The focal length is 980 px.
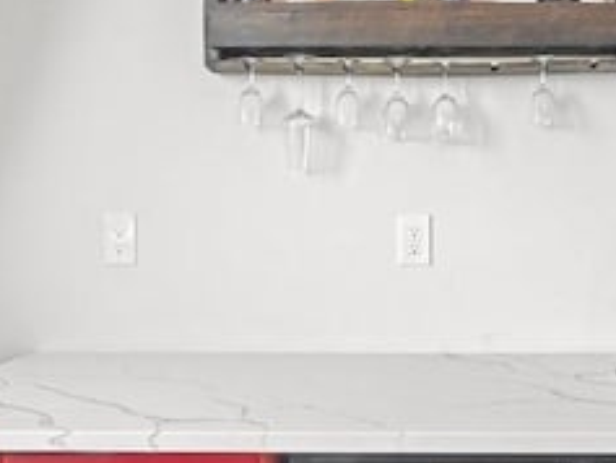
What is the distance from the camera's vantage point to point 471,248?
2.05 meters

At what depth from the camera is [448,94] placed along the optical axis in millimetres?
2027

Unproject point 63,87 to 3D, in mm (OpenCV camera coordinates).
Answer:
(-512, -306, 2113)

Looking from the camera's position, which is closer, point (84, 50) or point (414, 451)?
point (414, 451)

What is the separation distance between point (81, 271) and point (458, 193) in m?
0.81

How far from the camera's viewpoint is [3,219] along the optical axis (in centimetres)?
213

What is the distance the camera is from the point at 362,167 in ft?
6.77

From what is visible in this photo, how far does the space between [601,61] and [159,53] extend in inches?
36.2

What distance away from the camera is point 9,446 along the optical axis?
4.57 ft

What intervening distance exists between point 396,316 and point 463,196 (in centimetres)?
29

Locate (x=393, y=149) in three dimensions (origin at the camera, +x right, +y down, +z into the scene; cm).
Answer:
(18, -17, 206)

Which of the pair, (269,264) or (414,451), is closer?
(414,451)

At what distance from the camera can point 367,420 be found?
143 cm

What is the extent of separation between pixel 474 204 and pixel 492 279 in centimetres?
16

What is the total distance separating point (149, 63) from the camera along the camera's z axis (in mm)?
2095

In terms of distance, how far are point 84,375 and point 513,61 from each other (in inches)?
40.8

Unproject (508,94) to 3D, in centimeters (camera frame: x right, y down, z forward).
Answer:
(42, -29, 204)

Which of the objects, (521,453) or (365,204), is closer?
(521,453)

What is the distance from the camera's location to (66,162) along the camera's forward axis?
2.12 m

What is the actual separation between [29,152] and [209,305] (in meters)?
0.50

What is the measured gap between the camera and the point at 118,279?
2.11 metres
